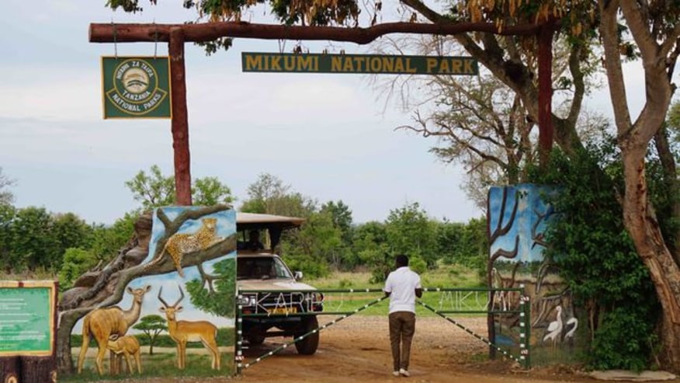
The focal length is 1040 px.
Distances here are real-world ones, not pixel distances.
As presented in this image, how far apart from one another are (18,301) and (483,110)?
2057 cm

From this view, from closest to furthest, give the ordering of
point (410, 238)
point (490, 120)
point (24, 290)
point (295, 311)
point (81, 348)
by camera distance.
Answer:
1. point (24, 290)
2. point (81, 348)
3. point (295, 311)
4. point (490, 120)
5. point (410, 238)

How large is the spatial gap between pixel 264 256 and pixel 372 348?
8.67ft

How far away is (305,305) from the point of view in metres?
16.8

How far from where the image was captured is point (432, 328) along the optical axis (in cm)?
2384

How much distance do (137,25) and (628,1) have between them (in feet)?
22.6

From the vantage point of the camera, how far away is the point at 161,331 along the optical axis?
1423 centimetres

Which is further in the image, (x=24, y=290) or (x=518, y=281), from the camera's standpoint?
(x=518, y=281)

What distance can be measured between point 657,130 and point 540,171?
5.94 feet

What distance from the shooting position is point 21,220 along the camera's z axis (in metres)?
41.0

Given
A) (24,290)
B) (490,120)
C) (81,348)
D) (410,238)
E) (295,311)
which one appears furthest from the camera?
(410,238)

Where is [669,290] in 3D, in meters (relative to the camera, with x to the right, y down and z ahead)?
(4.58, 1.38, 14.43)

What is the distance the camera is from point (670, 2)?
14945 mm

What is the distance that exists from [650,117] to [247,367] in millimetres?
6564

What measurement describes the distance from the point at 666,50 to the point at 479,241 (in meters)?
29.6

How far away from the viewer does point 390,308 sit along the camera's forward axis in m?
14.6

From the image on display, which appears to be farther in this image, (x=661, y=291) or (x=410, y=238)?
(x=410, y=238)

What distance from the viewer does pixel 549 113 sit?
1653cm

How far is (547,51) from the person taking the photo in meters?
16.7

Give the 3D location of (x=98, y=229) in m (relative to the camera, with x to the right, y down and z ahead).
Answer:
(-9.21, 1.45, 39.56)

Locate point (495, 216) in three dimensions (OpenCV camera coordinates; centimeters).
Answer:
(247, 39, 1650)

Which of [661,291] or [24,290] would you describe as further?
[661,291]

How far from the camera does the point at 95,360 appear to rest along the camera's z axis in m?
14.0
